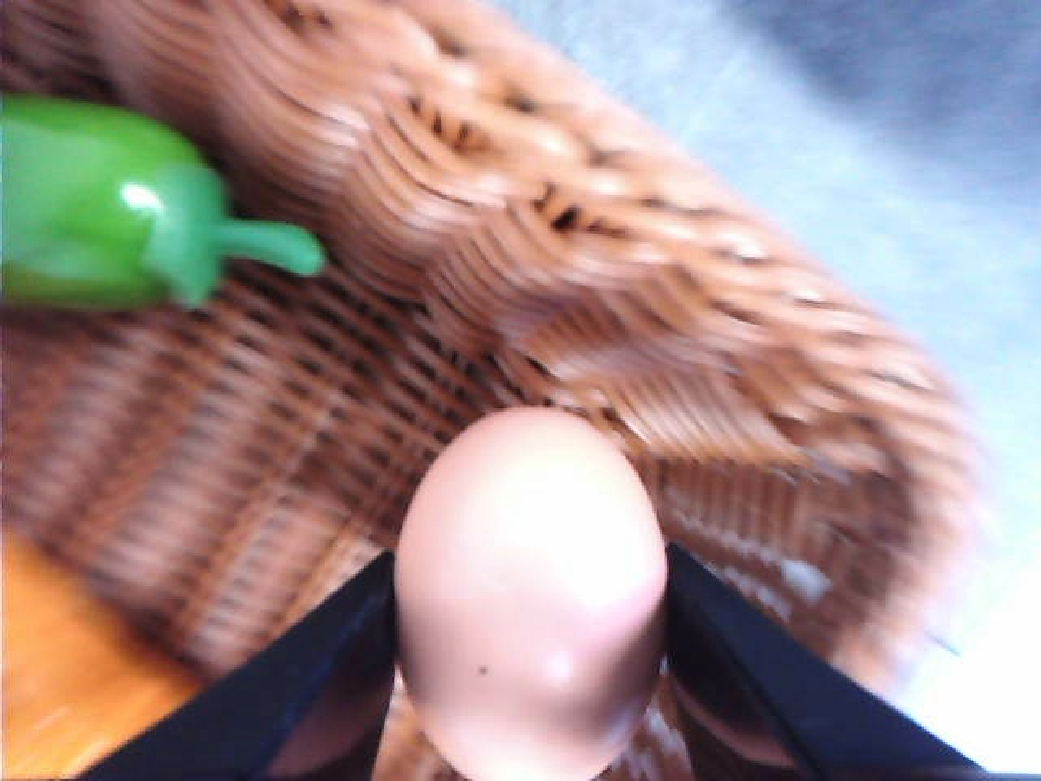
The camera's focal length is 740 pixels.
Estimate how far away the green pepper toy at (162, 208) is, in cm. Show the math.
Actual size ≈ 2.6 cm
Edges: (162, 126), (162, 301)
Size in pixels = 301 − 126 = 175 px
Distance = focal length × actual size ÷ size in pixels = 740 × 2.6 ÷ 175 = 11.0 cm
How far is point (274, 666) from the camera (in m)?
0.079
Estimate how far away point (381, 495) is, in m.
0.157
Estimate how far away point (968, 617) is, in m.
0.194
